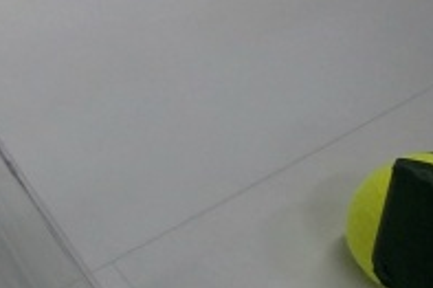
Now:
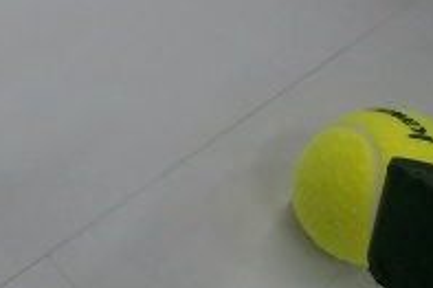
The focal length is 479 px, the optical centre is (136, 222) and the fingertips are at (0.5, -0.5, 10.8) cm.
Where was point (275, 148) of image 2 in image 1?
[329, 188]
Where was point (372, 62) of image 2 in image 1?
[421, 120]
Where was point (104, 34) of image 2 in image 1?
[176, 75]
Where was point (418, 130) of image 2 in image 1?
out of view
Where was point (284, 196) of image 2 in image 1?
[336, 231]
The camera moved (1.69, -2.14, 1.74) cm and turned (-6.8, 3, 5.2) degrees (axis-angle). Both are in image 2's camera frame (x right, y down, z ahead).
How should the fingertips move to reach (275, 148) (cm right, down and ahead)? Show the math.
Match in image 1: (329, 188)
Lens distortion: small
With the camera's turn undone = (329, 188) rotated by (6.8, -3, -5.2) degrees = (297, 115)
Shift in y = 115 − 148 = -33 px
Pixels from centre = 115 − 222 = -107 px
Depth = (focal length × move down − pixels from centre × move ahead) / shift = (479 × (-2.14) − (-107) × 1.74) / (-33) = (-1025.06 − (-186.18)) / (-33) = -838.88 / (-33) = 25.4 cm
Right of the camera = (x − centre x) × depth / focal length = (275 − 136) × 25.4 / 479 = 7.4 cm
Down from the camera = (y − centre y) × depth / focal length = (148 − 222) × 25.4 / 479 = -3.9 cm
Offset = (right, down, depth) − fingertips = (7.4, -3.9, 25.4) − (0.5, -0.5, 10.8) = (6.9, -3.4, 14.6) cm
Between the fingers? no
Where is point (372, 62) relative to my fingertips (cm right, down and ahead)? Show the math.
Match in image 1: (421, 120)
Lens distortion: small
With the camera's turn undone = (421, 120) rotated by (6.8, -3, -5.2) degrees = (385, 38)
Shift in y = 38 − 62 = -24 px
Pixels from centre = 38 − 222 = -184 px
Depth = (focal length × move down − pixels from centre × move ahead) / shift = (479 × (-2.14) − (-184) × 1.74) / (-24) = (-1025.06 − (-320.16)) / (-24) = -704.9 / (-24) = 29.4 cm
Right of the camera ≈ 14.6 cm
Down from the camera ≈ -9.9 cm
Offset = (right, down, depth) − fingertips = (14.6, -9.9, 29.4) − (0.5, -0.5, 10.8) = (14.1, -9.4, 18.6) cm
Between the fingers? no
